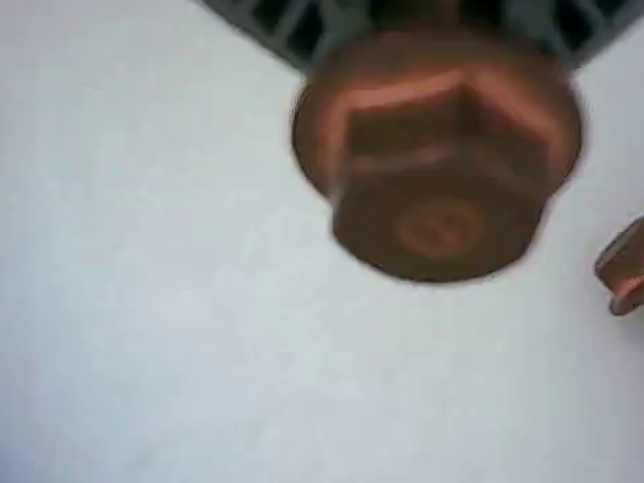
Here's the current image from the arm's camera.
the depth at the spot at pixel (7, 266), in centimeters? 24.9cm
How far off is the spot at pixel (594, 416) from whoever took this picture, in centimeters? 27.9cm
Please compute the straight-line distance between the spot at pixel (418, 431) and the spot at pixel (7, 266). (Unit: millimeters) 187mm
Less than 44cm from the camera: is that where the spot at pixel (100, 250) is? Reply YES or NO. YES
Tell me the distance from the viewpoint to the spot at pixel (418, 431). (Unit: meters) 0.276m
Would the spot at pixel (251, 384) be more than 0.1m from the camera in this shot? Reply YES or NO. YES
